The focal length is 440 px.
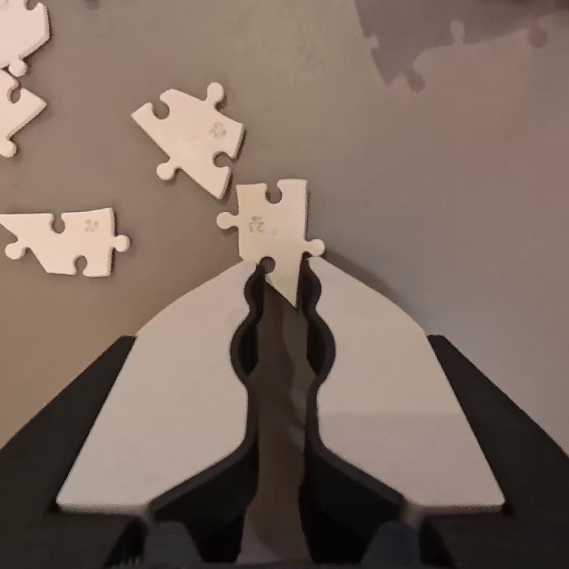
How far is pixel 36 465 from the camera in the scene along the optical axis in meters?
0.07

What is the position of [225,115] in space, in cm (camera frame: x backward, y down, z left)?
(-14.8, -5.6, 2.0)

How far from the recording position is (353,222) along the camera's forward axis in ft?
0.47

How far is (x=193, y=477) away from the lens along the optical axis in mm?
65

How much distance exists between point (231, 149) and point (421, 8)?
0.07 meters

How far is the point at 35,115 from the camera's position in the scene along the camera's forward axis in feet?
0.51

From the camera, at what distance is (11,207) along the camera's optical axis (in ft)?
0.52

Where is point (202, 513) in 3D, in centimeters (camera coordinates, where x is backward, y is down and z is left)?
(-6.8, 3.6, 1.3)

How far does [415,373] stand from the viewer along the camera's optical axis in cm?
8.5

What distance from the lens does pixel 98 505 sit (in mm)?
62

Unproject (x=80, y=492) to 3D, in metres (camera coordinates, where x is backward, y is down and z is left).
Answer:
(-0.064, 0.031, 0.030)

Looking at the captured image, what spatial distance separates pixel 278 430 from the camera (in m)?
0.15

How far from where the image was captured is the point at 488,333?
14.0 centimetres

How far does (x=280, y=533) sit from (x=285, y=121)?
0.14m
